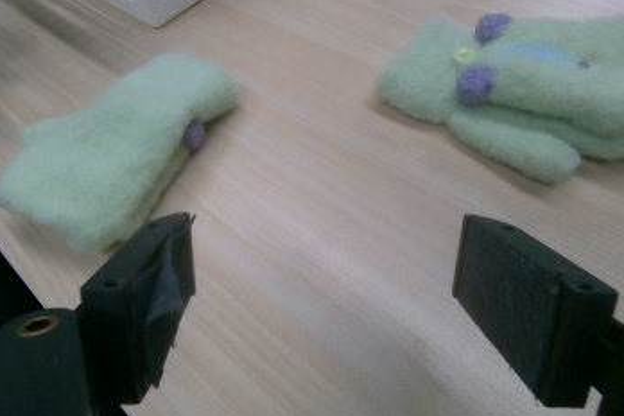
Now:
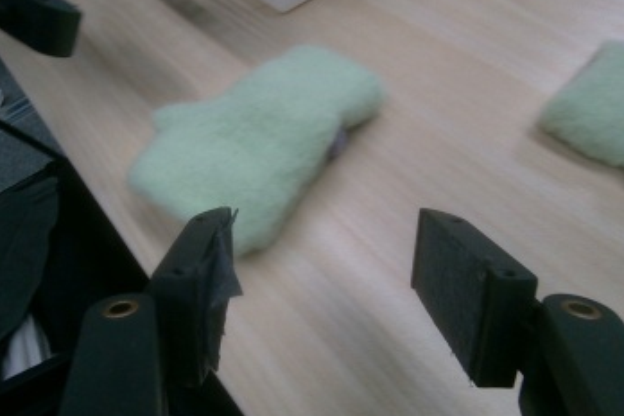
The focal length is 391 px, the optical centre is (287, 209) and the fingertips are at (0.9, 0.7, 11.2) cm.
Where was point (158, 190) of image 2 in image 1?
[16, 198]
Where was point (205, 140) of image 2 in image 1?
[63, 148]
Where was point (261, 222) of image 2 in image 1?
[114, 214]
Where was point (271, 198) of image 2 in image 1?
[123, 191]
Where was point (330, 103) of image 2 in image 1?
[180, 99]
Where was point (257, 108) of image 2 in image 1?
[111, 112]
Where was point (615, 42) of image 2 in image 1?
[432, 18]
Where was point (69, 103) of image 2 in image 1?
out of view
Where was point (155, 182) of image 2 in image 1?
[13, 191]
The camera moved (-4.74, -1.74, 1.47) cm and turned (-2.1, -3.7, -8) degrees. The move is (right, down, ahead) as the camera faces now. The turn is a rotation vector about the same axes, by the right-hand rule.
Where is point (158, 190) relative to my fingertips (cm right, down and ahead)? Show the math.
In image 1: (16, 198)
Lens distortion: small
Corrected for the turn = (16, 198) rotated by (2.1, 3.7, 8) degrees = (56, 150)
Parallax in x = 56 - 158 = -102 px
Pixels from centre = 56 - 287 = -231 px
Depth = (focal length * move right - pixels from centre * move ahead) / parallax = (391 * (-4.74) - (-231) * 1.47) / (-102) = (-1853.34 - (-339.57)) / (-102) = -1513.77 / (-102) = 14.8 cm
Right of the camera = (x - centre x) * depth / focal length = (158 - 287) * 14.8 / 391 = -4.9 cm
Down from the camera = (y - centre y) * depth / focal length = (190 - 209) * 14.8 / 391 = -0.7 cm
From the fingertips = (right, down, depth) - fingertips = (-4.9, -0.7, 14.8) - (0.9, 0.7, 11.2) = (-5.8, -1.4, 3.6) cm
Is that point where the fingertips would close? no
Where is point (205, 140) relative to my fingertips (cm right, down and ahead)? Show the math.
In image 1: (63, 148)
Lens distortion: small
Corrected for the turn = (63, 148) rotated by (2.1, 3.7, 8) degrees = (105, 107)
Parallax in x = 105 - 205 = -100 px
Pixels from centre = 105 - 287 = -182 px
Depth = (focal length * move right - pixels from centre * move ahead) / parallax = (391 * (-4.74) - (-182) * 1.47) / (-100) = (-1853.34 - (-267.54)) / (-100) = -1585.8 / (-100) = 15.9 cm
Right of the camera = (x - centre x) * depth / focal length = (205 - 287) * 15.9 / 391 = -3.3 cm
Down from the camera = (y - centre y) * depth / focal length = (140 - 209) * 15.9 / 391 = -2.8 cm
From the fingertips = (right, down, depth) - fingertips = (-3.3, -2.8, 15.9) - (0.9, 0.7, 11.2) = (-4.2, -3.5, 4.7) cm
Is that point where the fingertips would close? no
